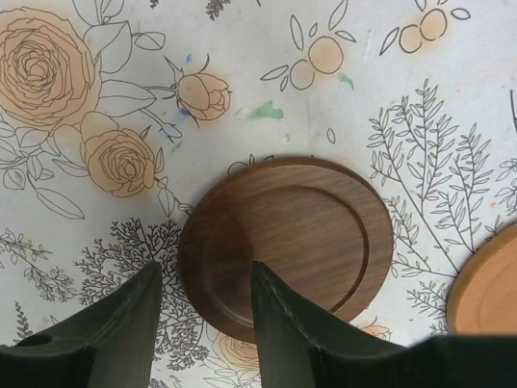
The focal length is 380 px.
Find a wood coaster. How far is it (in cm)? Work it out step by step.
Location: (303, 217)
Edge pixels: (180, 270), (390, 221)
Size in the image = sqrt((390 - 180)**2 + (270 - 221)**2) = 216 px
True size ~ 8.7 cm
Depth = focal length * true size / size in the image = 380 * 8.7 / 216 = 15.3 cm
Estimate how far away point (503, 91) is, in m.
0.136
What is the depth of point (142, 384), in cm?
11.1
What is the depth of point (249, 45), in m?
0.127
